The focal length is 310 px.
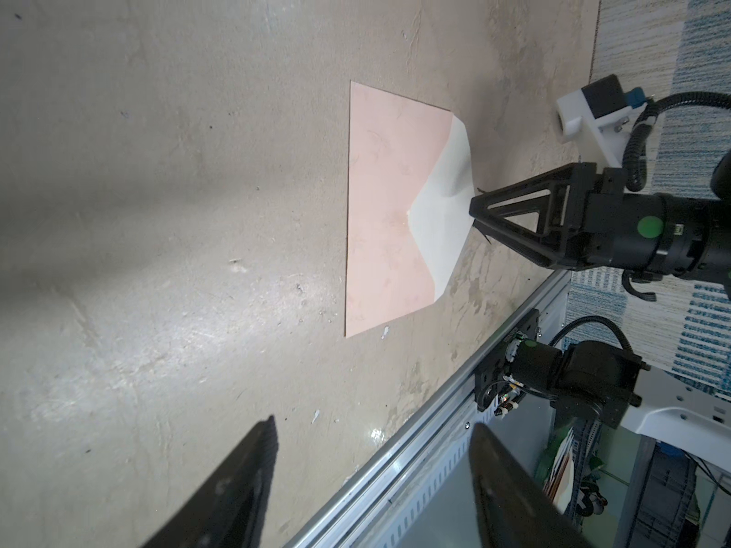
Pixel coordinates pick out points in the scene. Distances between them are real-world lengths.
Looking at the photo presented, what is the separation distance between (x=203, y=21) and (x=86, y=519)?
21.3 centimetres

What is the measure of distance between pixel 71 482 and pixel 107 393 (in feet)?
0.122

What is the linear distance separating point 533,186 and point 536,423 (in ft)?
2.052

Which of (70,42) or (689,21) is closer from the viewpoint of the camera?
(70,42)

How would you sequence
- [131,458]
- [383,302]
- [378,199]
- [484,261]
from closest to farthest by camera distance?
[131,458] < [378,199] < [383,302] < [484,261]

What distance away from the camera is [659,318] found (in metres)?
0.572

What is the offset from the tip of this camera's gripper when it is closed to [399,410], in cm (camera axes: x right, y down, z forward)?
(3.2, 7.5, 20.4)

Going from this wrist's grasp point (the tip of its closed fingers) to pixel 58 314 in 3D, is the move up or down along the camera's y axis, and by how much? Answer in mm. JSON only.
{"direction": "up", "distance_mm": 33}

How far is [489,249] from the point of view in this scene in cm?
36.3

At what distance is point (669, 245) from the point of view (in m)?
0.214

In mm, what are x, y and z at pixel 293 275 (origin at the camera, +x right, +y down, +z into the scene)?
(-44, 0, 187)

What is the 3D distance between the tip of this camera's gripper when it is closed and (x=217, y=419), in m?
0.118

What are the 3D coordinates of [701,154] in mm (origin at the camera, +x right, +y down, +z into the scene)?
(528, -175, 468)

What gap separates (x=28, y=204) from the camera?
0.359 ft

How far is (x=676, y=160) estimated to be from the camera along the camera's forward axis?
490mm

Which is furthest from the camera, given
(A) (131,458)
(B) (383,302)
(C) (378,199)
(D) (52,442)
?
(B) (383,302)

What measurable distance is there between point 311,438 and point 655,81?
69.7 cm

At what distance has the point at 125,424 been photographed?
0.145 m

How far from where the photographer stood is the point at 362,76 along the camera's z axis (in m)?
0.191

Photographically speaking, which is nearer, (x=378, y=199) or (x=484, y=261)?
(x=378, y=199)

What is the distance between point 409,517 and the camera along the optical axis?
1.171 ft

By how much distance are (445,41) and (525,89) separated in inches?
6.47

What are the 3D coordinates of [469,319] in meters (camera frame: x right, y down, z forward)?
(0.123, 0.050, 0.362)

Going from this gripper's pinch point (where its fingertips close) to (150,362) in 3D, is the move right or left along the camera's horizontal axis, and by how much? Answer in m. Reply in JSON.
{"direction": "left", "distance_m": 0.101}

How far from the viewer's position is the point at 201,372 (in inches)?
6.42

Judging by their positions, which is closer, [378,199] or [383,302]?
[378,199]

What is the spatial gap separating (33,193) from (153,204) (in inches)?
1.39
